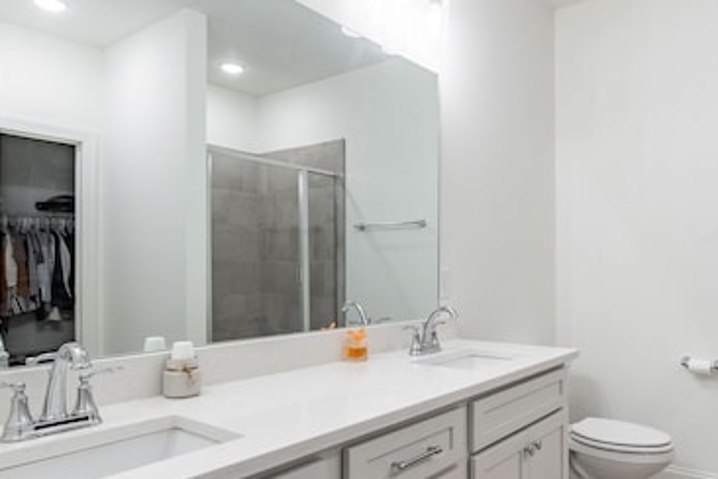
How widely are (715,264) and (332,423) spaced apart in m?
2.21

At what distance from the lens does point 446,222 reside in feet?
7.30

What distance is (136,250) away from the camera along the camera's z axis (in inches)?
54.3

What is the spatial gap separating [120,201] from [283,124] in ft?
1.75

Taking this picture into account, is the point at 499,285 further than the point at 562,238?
No

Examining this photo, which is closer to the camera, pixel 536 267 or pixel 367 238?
pixel 367 238

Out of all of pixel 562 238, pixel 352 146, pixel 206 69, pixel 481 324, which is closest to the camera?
pixel 206 69

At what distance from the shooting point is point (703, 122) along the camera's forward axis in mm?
2460

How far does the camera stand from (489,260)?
7.99 feet

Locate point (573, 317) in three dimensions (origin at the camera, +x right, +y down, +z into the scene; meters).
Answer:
(1.18, 0.43, 2.85)

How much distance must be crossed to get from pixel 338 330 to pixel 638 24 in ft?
7.37

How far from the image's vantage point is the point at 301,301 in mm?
1712

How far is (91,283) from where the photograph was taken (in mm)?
1304

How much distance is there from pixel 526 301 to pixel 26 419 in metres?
2.13

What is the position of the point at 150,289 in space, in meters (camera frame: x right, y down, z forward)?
(-0.48, 0.12, 1.40)

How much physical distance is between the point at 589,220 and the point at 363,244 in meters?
1.51

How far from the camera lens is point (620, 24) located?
277cm

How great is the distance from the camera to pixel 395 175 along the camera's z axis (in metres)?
2.05

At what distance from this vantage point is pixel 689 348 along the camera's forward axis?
2426 millimetres

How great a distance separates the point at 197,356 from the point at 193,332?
0.20 ft

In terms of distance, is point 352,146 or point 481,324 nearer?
point 352,146

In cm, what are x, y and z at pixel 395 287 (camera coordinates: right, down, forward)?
(14, 18, 201)

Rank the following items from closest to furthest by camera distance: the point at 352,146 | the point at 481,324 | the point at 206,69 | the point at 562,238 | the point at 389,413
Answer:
the point at 389,413, the point at 206,69, the point at 352,146, the point at 481,324, the point at 562,238
